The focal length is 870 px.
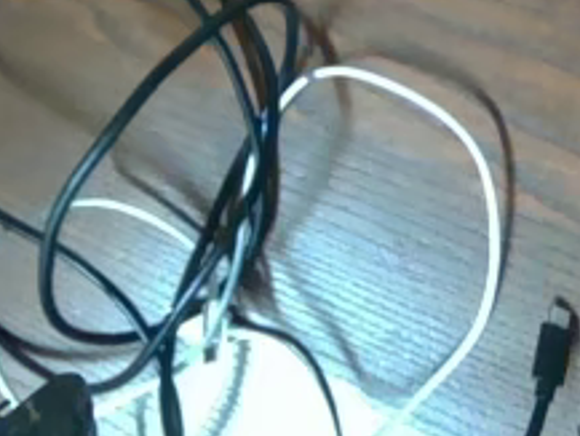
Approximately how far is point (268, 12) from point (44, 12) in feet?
0.33

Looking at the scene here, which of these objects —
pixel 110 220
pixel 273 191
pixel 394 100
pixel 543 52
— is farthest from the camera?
pixel 110 220

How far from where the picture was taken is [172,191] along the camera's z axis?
356mm

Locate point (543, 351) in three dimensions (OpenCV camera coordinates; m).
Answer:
(0.091, 0.047, 0.313)

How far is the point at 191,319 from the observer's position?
0.36m

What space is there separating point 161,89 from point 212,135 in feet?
0.09

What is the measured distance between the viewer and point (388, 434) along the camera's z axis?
0.34 m

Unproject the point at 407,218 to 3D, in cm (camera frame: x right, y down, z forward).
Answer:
(4.4, 0.0, 32.6)

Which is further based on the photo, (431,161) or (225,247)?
(225,247)

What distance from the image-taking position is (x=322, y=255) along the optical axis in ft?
1.11

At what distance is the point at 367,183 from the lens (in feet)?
1.08

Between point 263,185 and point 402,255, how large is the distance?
0.06 metres

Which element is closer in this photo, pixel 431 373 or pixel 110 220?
pixel 431 373

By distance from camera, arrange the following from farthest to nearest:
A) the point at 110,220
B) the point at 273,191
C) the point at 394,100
1. the point at 110,220
2. the point at 273,191
3. the point at 394,100

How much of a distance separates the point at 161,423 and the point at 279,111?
0.464 feet

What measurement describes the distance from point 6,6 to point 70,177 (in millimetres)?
79

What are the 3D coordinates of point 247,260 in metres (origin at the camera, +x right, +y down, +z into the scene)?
(-0.016, 0.016, 0.346)

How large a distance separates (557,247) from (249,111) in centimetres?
12.5

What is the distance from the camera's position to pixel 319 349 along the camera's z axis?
0.34m

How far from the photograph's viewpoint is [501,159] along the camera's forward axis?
311 millimetres

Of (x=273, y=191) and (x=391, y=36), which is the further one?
(x=273, y=191)

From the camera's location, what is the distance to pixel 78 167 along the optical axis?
1.193 feet

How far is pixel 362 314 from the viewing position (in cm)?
33.7
